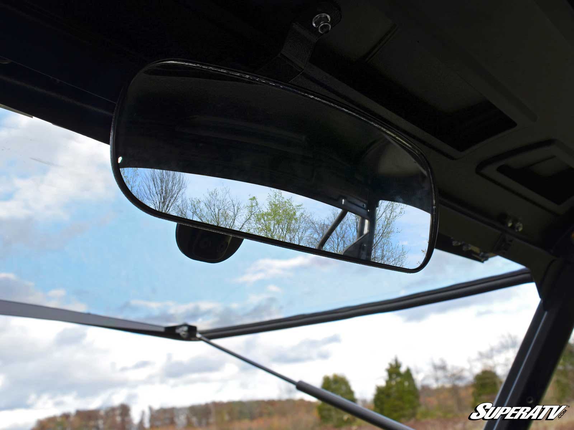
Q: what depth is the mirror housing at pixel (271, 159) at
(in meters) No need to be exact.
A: It's about 0.66 m away.
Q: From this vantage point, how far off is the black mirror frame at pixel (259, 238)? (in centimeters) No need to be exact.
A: The black mirror frame at pixel (259, 238) sits about 65 cm away.
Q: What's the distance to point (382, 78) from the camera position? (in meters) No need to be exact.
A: Around 0.73 m.
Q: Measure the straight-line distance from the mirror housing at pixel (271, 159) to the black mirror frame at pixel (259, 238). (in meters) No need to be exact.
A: ~0.10 m
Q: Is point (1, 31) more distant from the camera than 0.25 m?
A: yes
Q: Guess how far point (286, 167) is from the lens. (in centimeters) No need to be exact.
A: About 67 cm from the camera.
